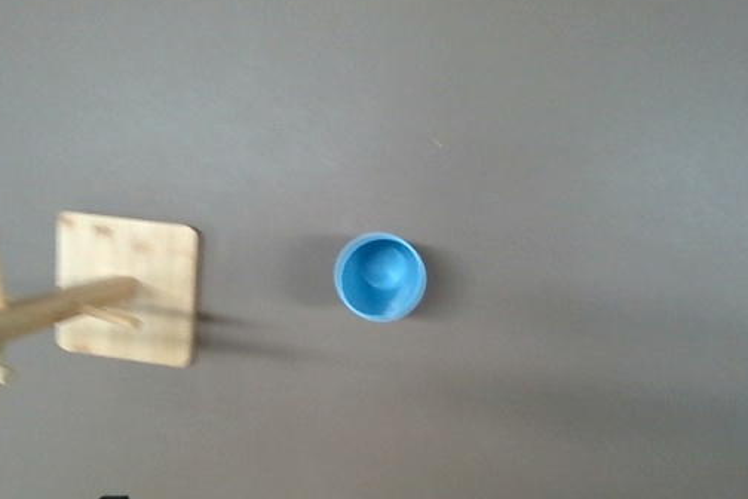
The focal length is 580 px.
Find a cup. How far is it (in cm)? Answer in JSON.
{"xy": [379, 276], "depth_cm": 61.5}
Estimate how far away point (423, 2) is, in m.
0.569
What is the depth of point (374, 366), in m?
0.642
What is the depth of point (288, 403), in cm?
66.1
